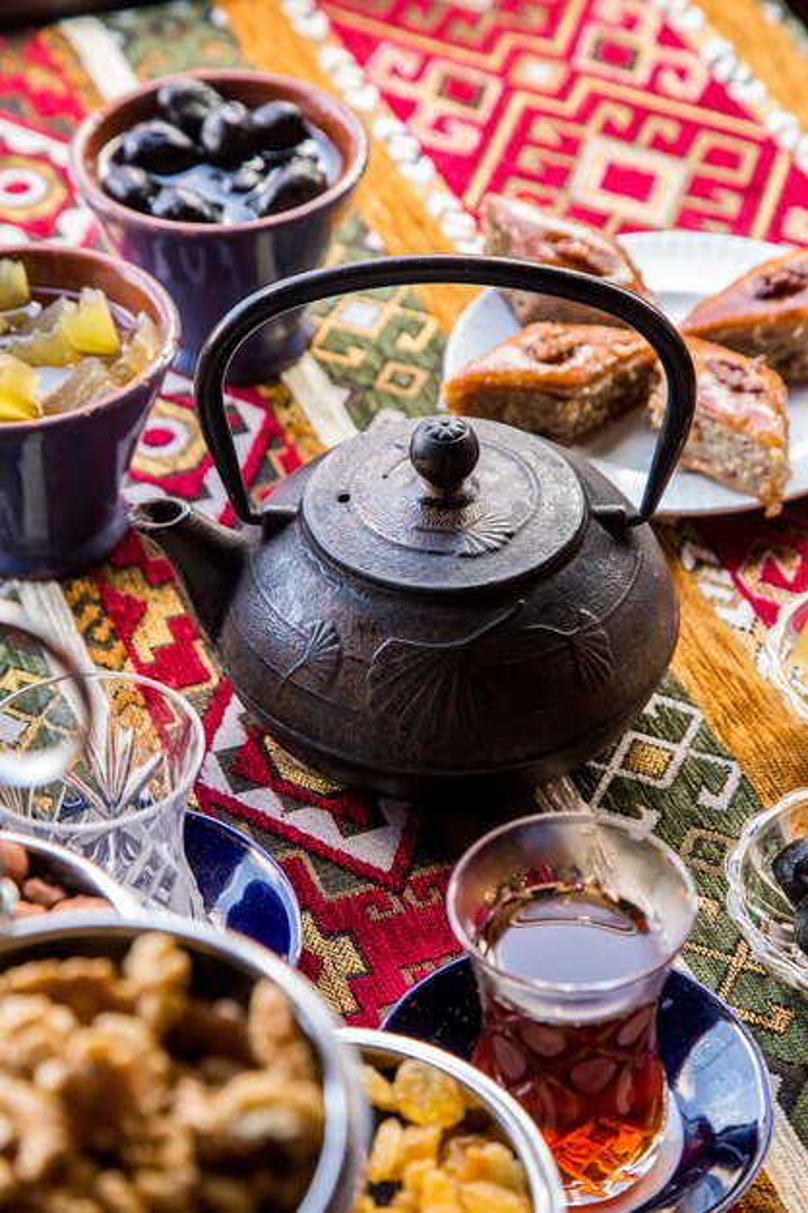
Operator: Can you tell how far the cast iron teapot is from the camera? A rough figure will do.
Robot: 77 centimetres
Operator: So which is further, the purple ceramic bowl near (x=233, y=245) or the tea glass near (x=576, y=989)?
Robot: the purple ceramic bowl
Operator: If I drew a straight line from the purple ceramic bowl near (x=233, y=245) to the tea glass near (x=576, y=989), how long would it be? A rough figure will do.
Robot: 42 centimetres
